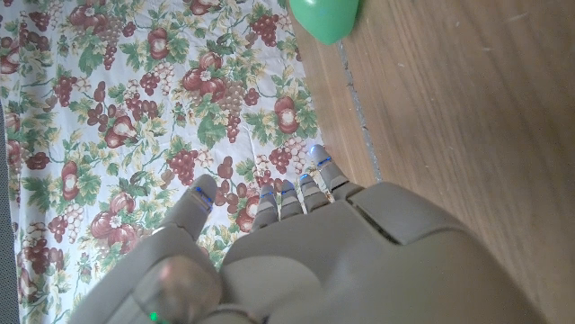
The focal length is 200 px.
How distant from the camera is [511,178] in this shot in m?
0.11

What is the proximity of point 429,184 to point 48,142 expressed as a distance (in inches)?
34.13

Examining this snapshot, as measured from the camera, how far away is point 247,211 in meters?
0.51

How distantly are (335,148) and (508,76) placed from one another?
33.4 cm

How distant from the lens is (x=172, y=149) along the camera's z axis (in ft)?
1.76

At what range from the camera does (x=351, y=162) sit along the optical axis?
0.35 m

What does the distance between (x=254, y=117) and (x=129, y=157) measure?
1.141 feet

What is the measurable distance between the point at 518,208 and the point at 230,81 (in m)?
0.58

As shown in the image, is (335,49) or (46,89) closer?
(335,49)

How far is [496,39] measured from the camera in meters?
0.10

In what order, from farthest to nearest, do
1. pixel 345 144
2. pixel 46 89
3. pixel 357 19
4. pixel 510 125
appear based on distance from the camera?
1. pixel 46 89
2. pixel 345 144
3. pixel 357 19
4. pixel 510 125

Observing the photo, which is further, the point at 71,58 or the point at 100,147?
the point at 71,58

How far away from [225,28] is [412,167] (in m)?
0.61

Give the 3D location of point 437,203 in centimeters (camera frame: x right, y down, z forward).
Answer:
(13.0, 2.9, 17.0)

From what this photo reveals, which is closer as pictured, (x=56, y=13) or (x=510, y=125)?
(x=510, y=125)

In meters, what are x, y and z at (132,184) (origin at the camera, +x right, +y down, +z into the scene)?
(-0.394, 0.042, 0.527)

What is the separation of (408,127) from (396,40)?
0.07 m

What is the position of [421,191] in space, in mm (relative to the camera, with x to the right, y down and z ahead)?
(128, 21, 185)

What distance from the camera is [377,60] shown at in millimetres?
203

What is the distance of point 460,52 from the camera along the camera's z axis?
119 millimetres

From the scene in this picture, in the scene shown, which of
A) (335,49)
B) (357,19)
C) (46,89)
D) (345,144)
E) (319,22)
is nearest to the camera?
(319,22)

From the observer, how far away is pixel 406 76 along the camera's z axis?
0.17 metres

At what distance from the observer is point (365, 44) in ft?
0.72
